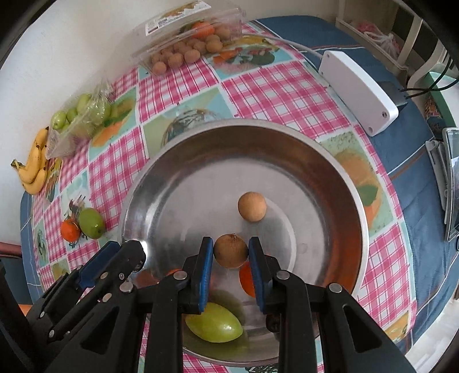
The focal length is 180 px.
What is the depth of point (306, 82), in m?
0.179
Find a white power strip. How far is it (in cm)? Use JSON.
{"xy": [359, 92], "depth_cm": 13.3}
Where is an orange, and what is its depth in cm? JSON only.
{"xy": [247, 280], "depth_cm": 12.9}
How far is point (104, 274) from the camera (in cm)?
8.8
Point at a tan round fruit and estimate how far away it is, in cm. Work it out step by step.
Position in the image: (252, 207)
Endpoints: (252, 191), (252, 222)
Size in the image = 222 - 191 = 31 px
Actual size ≈ 2.7 cm
Depth = focal length * actual size / size in the image = 180 * 2.7 / 31 = 15.7 cm
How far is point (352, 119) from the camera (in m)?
0.162
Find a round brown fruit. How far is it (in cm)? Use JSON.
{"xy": [230, 250], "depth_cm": 11.9}
